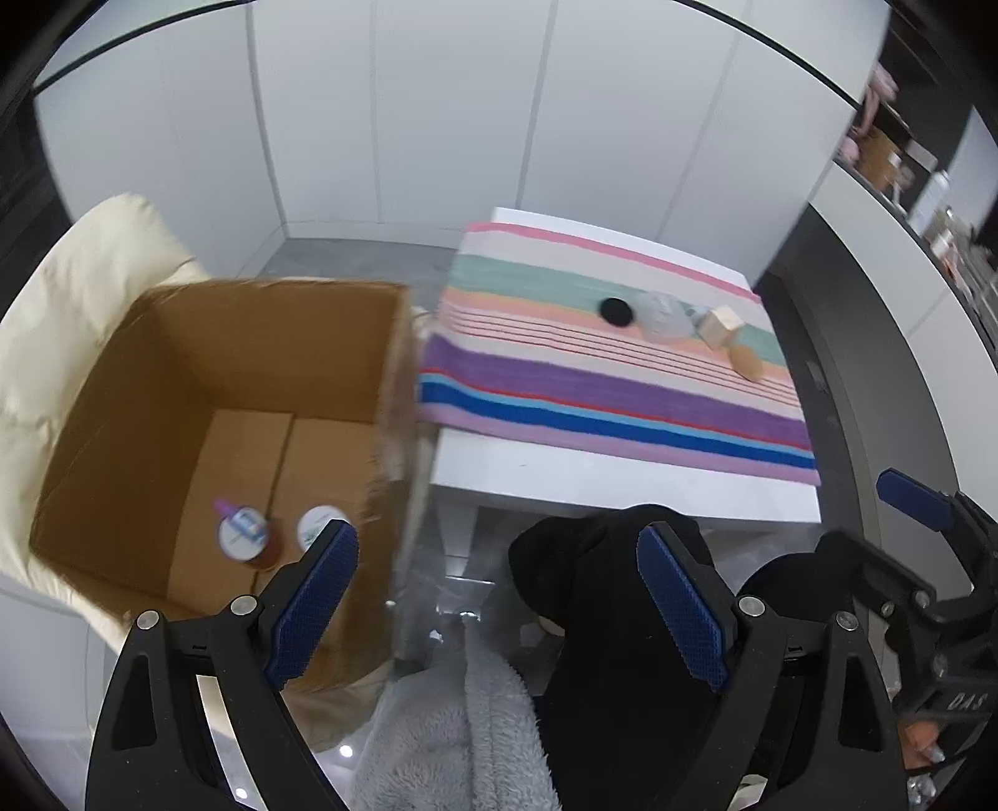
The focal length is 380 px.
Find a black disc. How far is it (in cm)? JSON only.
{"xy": [615, 312], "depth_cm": 52.4}
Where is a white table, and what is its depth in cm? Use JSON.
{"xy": [560, 481], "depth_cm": 39.6}
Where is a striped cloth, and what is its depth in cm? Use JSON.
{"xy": [624, 398], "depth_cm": 45.7}
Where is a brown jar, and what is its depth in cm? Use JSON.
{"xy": [247, 542], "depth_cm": 29.1}
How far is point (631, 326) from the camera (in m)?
0.522
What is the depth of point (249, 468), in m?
0.390
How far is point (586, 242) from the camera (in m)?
0.620
